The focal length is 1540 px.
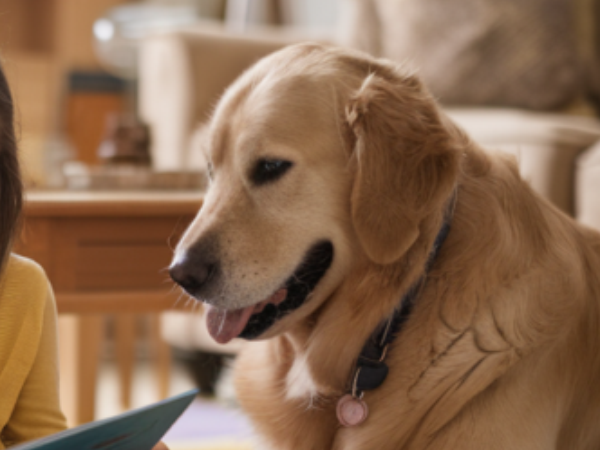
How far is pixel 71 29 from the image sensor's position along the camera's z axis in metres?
5.13

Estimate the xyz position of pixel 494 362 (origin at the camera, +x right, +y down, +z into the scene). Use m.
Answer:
(0.21, 0.15, 1.71)

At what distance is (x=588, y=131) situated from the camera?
10.9 feet

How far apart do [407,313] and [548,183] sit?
151 centimetres

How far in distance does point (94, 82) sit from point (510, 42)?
1.85 meters

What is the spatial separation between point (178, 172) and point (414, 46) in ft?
4.55

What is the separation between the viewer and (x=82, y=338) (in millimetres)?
2715

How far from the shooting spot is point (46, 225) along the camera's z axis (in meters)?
2.15

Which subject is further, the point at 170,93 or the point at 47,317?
the point at 170,93

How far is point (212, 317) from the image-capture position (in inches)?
66.0

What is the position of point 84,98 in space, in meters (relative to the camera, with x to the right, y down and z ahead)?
(-0.73, -0.43, 5.16)

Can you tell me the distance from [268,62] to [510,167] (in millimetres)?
304

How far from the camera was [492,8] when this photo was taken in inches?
151

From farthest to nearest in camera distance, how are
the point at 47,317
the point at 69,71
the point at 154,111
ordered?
the point at 69,71
the point at 154,111
the point at 47,317

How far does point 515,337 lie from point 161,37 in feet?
7.12

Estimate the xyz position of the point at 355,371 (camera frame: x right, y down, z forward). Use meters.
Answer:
(0.06, 0.16, 1.73)

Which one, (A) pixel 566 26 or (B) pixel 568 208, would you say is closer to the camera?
(B) pixel 568 208

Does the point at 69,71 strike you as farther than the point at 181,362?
Yes

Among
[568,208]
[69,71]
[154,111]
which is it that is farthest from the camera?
[69,71]

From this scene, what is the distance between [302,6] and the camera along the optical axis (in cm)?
558

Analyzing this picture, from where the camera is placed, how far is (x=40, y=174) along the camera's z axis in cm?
282

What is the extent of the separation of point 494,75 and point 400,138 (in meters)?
2.18

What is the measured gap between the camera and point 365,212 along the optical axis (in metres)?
1.64
